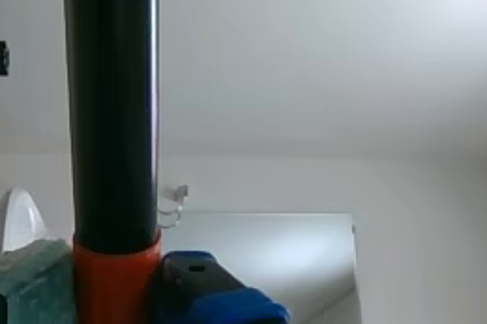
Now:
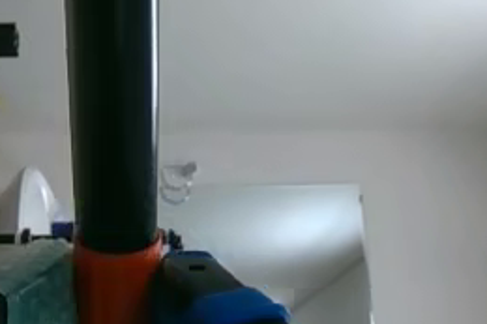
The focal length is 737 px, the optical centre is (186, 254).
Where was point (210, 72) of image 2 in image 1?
[204, 96]
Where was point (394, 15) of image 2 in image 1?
[390, 45]
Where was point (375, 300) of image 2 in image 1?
out of view
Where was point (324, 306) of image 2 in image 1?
out of view
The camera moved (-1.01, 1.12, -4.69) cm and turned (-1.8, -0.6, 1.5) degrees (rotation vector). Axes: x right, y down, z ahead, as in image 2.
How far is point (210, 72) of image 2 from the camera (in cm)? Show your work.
In image 1: (204, 96)
Lens distortion: small
Without the rotation = (204, 96) rotated by (1.8, 0.6, -1.5) degrees = (207, 71)
Shift in x = 207 - 210 = -3 px, too small to triangulate
Depth ≈ 238.9 cm
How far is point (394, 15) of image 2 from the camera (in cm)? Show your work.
In image 1: (390, 45)
Lens distortion: small
Without the rotation = (390, 45) rotated by (1.8, 0.6, -1.5) degrees = (394, 14)
Shift in y = 14 - 15 = -1 px, too small to triangulate
Depth ≈ 212.0 cm
